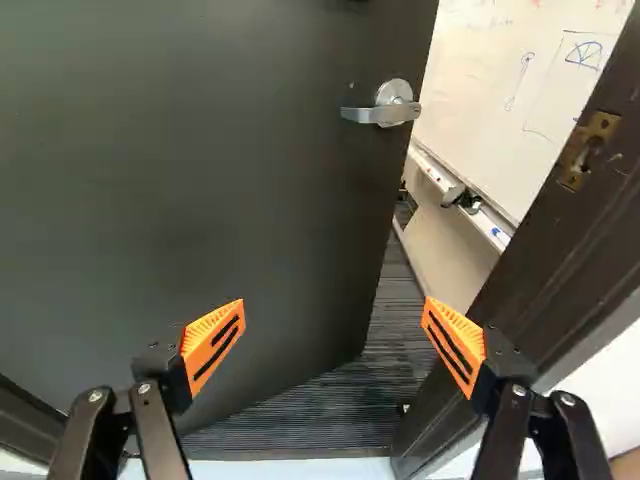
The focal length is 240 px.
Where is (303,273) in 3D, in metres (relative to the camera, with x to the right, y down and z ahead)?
(-0.068, 0.062, 0.638)

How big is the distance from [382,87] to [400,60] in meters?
0.054

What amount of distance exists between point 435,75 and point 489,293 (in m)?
1.324

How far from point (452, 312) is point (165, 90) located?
1.422 ft

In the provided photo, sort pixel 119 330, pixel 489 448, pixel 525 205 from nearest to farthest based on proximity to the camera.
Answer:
1. pixel 489 448
2. pixel 119 330
3. pixel 525 205

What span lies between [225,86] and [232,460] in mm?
1084

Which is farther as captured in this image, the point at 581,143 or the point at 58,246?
the point at 58,246

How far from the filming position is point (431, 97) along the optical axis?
1255 mm

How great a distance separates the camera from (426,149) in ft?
4.295

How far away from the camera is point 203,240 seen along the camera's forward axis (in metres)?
0.469

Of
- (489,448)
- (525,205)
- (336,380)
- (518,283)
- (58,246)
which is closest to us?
(489,448)

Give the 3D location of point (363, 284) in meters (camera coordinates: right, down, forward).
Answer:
(0.113, 0.112, 0.785)

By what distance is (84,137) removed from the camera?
0.317 m

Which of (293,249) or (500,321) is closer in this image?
(500,321)

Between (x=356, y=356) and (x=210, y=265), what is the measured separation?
0.827 metres

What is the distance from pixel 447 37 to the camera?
1091mm

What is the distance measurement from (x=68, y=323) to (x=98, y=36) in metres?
0.500

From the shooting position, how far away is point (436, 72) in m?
1.200

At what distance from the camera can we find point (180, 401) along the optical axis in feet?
0.377

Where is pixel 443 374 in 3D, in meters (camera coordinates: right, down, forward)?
(0.229, 0.248, 0.476)

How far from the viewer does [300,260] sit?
0.608 meters

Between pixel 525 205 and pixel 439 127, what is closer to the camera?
pixel 525 205

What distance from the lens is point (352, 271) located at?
722 millimetres
